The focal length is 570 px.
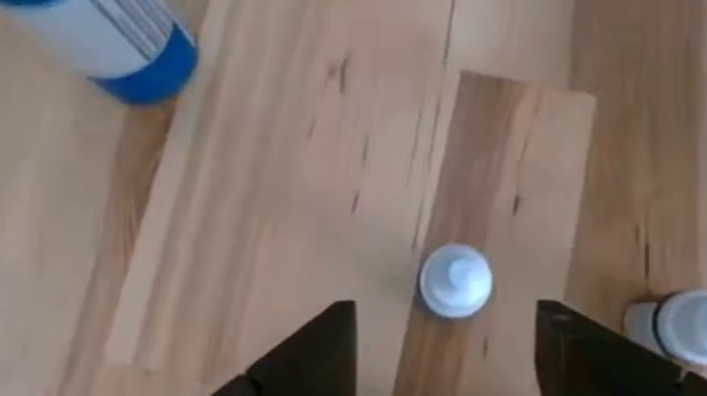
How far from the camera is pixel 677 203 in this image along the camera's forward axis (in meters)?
0.168

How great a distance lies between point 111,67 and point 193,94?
30 millimetres

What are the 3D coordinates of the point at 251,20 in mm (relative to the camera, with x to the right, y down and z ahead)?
(-33, -59, 196)

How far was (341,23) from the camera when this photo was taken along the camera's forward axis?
0.192m

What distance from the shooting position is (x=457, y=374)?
6.42 inches

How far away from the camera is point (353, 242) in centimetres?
17.5

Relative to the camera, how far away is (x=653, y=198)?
0.169 m

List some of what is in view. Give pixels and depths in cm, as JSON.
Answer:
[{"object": "small bottle", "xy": [453, 280], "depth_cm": 12.5}]

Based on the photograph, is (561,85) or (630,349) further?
(561,85)

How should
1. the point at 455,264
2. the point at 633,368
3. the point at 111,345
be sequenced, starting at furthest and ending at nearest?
the point at 111,345 → the point at 455,264 → the point at 633,368

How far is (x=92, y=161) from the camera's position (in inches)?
7.44

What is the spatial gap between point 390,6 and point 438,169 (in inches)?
2.30

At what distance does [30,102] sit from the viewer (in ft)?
0.641

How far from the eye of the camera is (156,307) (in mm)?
176

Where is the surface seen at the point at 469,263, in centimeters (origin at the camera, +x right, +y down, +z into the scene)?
(2.6, 1.4, 12.5)

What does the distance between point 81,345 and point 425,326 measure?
10.3cm

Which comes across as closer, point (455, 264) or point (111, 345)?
point (455, 264)

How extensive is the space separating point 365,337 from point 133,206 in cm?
8.3
